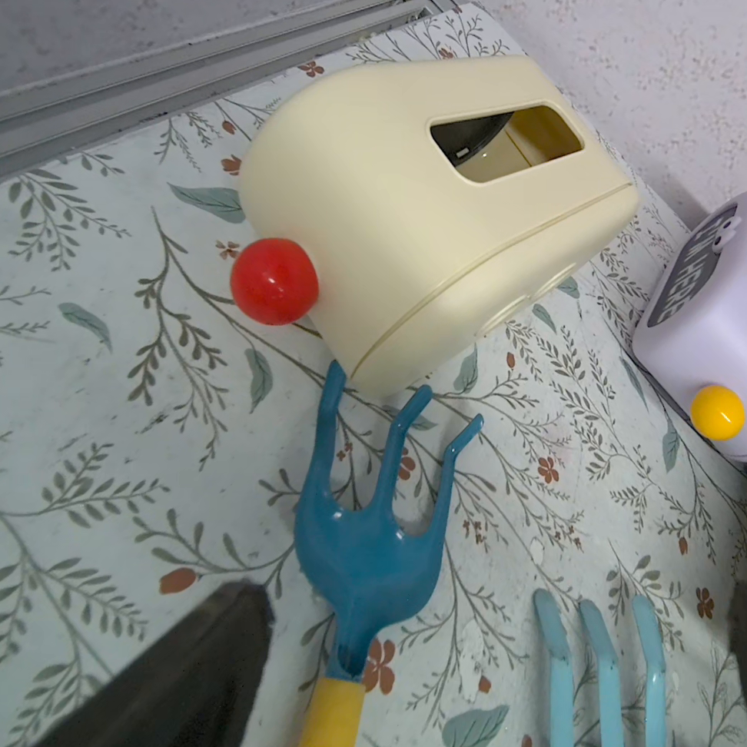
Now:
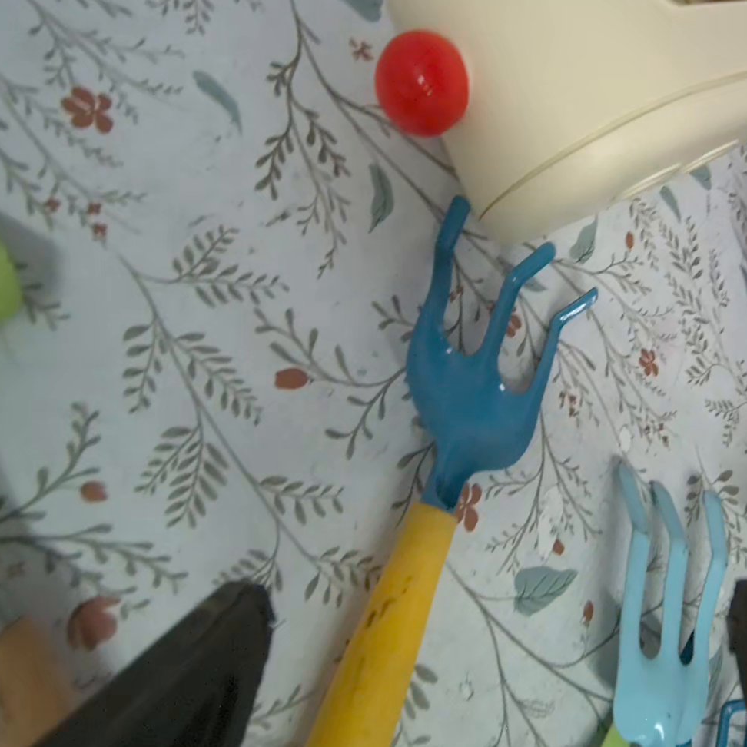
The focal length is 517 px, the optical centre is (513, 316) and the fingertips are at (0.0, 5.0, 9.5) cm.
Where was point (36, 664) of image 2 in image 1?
out of view
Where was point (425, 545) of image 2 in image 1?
[332, 724]
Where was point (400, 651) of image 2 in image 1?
out of view
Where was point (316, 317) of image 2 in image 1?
[200, 510]
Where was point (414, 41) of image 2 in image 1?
[262, 248]
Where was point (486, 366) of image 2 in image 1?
[379, 516]
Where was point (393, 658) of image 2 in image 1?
out of view
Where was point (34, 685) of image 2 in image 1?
out of view
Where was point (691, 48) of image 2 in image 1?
[498, 212]
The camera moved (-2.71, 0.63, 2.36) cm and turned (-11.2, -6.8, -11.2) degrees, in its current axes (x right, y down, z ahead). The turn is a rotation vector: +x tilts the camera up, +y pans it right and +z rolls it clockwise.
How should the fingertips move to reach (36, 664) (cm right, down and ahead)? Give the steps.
Same point in image 1: out of view, so can't triangulate
Depth by eye: about 12.0 cm
Right of the camera: about -11.1 cm
Down from the camera: about 7.6 cm
From the fingertips = (right, down, depth) - fingertips = (-11.1, 7.6, 12.0) - (0.0, 5.0, 9.5) = (-11.1, 2.6, 2.5) cm
If I closed now, would that point be between the fingertips? no
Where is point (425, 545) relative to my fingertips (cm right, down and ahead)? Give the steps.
Same point in image 1: (332, 724)
Lens distortion: small
With the camera's turn undone = (332, 724) rotated by (11.2, 6.8, 11.2) degrees = (359, 540)
Shift in x = 359 - 425 = -66 px
Pixels from centre = 359 - 513 = -154 px
Depth = (focal length * move right - pixels from centre * move ahead) / shift = (517 * (-2.71) - (-154) * 2.36) / (-66) = (-1401.07 - (-363.44)) / (-66) = -1037.63 / (-66) = 15.7 cm
Right of the camera: about -2.7 cm
Down from the camera: about 6.6 cm
From the fingertips = (right, down, depth) - fingertips = (-2.7, 6.6, 15.7) - (0.0, 5.0, 9.5) = (-2.7, 1.6, 6.2) cm
If I closed now, would that point be between the fingertips? no
